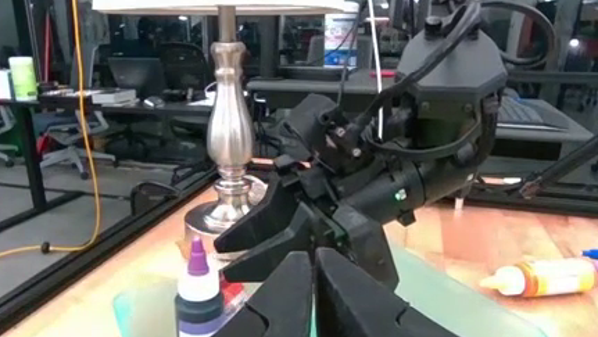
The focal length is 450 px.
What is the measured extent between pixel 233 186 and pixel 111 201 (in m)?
2.22

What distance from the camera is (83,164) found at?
9.893 ft

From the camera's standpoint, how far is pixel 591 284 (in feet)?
1.50

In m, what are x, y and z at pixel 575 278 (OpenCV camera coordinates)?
(0.271, 0.108, 0.450)

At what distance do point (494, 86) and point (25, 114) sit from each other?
242.4cm

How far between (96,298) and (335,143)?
0.936 feet

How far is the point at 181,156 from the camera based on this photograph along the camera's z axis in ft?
10.01

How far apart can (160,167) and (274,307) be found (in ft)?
10.42

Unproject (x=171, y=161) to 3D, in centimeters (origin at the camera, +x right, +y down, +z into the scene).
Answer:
(-88.9, -4.6, 307.9)

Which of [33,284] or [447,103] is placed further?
[33,284]

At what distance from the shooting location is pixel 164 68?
2269mm

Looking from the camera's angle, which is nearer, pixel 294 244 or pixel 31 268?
pixel 294 244

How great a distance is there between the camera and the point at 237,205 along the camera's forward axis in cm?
54.8

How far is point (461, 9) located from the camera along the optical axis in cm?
31.1

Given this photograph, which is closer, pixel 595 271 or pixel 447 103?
pixel 447 103

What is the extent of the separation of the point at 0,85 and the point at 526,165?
230.4 cm

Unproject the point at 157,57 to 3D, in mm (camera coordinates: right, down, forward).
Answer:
(-725, -565, 2284)

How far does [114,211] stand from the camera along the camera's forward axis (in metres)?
2.38

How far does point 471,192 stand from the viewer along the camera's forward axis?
72.1cm

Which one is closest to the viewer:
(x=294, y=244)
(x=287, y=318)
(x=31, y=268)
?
(x=287, y=318)

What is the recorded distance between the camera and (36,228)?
219.1 cm

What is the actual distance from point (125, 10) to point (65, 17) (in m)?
3.04

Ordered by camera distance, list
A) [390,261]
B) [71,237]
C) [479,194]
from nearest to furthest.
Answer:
[390,261]
[479,194]
[71,237]
